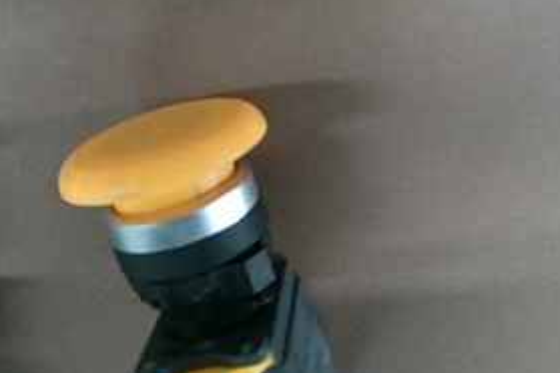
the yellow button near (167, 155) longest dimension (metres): 0.040
